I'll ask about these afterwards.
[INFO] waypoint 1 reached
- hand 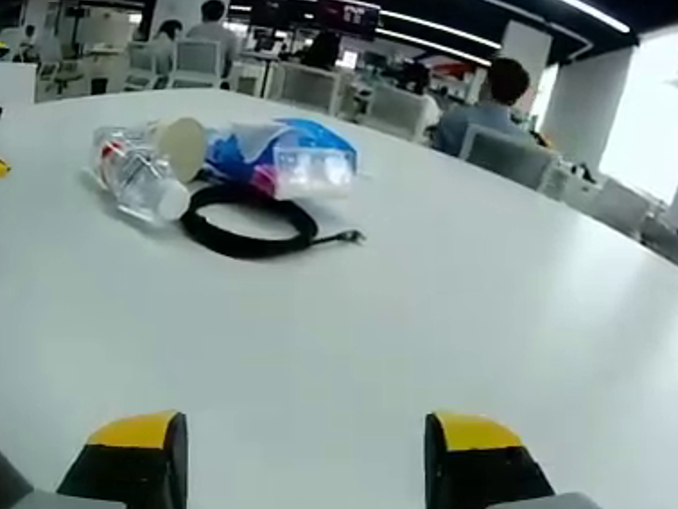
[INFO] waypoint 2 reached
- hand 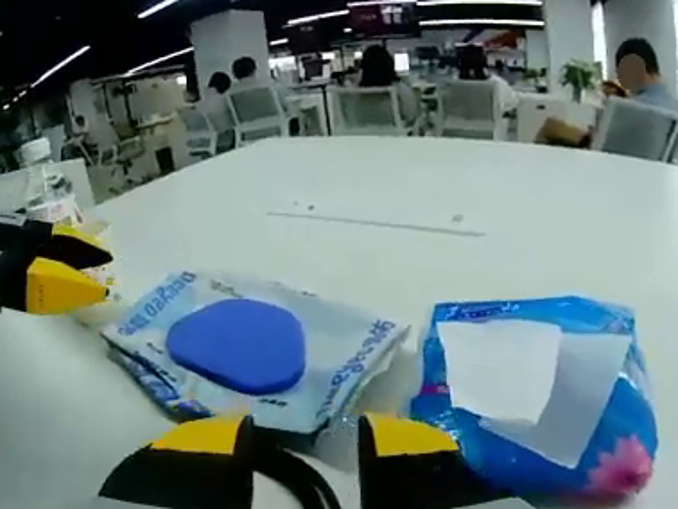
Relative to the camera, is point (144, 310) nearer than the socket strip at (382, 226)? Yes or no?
yes
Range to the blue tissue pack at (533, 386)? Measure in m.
0.128
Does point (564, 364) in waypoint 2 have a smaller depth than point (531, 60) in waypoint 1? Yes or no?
yes
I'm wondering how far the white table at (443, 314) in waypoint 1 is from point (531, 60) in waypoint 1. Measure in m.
6.228
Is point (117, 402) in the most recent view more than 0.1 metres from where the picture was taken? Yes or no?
yes
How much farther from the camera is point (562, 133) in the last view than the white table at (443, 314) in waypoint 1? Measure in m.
1.647
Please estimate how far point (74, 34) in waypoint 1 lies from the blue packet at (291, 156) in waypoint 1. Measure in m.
6.519
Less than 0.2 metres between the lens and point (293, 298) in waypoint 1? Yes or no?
no
